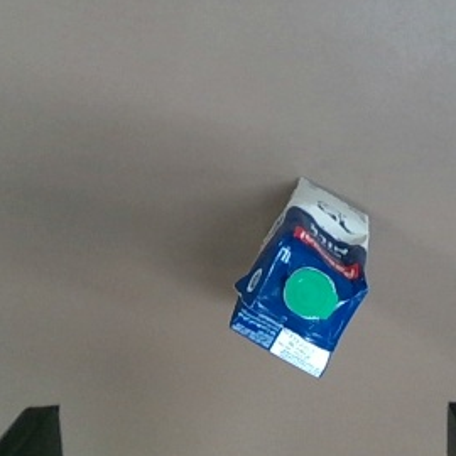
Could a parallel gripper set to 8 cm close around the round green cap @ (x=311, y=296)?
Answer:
Yes.
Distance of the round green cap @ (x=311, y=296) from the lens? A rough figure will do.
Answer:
43 cm.
